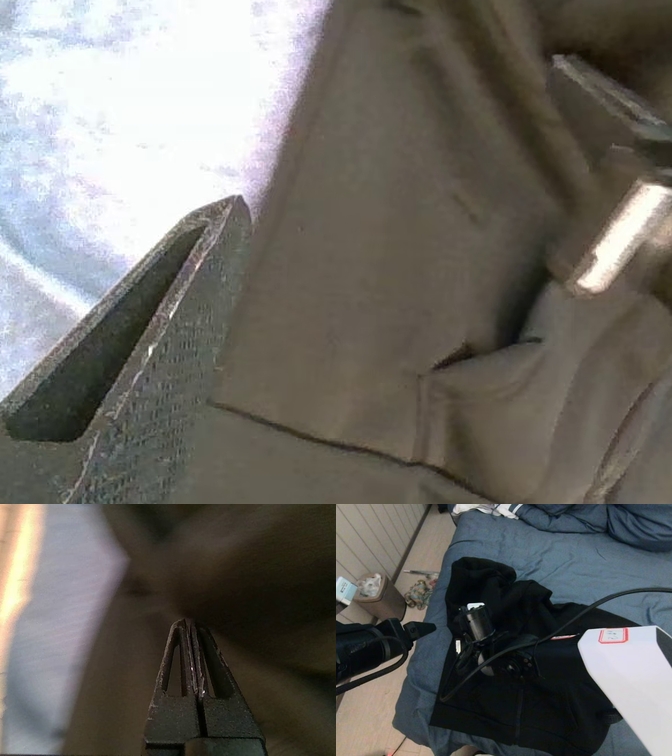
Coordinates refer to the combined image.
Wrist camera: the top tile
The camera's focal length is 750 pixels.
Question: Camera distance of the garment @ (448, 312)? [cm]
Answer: Roughly 34.1 cm from the viewpoint.

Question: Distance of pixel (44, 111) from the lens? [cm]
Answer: Roughly 32.4 cm.

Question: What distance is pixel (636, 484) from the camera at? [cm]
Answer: Estimated at 40.6 cm.

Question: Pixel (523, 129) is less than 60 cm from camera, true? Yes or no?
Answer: Yes

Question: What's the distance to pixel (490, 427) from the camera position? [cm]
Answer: Around 35.3 cm.

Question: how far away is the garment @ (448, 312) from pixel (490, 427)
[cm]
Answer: approx 6.2 cm

